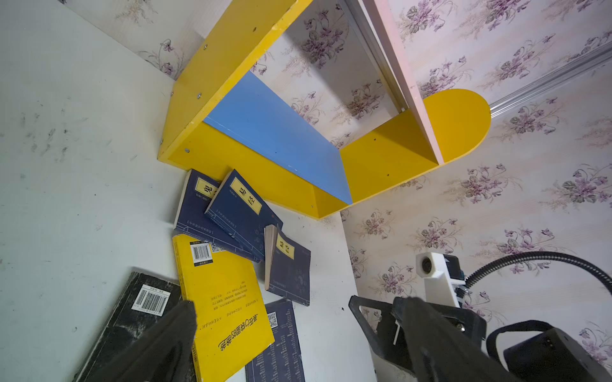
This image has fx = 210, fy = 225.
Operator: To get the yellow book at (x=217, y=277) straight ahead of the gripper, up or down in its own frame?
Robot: down
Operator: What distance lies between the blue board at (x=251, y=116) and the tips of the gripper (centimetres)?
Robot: about 39.3 centimetres
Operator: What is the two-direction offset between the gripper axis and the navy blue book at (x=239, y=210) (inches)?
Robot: left by 5.0 inches / down by 6.1 inches
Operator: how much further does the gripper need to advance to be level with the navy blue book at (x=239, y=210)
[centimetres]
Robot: about 32.6 centimetres
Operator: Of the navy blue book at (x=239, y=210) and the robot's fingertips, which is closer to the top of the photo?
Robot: the navy blue book at (x=239, y=210)
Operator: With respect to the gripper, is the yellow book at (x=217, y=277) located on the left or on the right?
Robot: left
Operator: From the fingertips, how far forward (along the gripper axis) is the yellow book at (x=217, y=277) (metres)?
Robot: about 0.206 metres
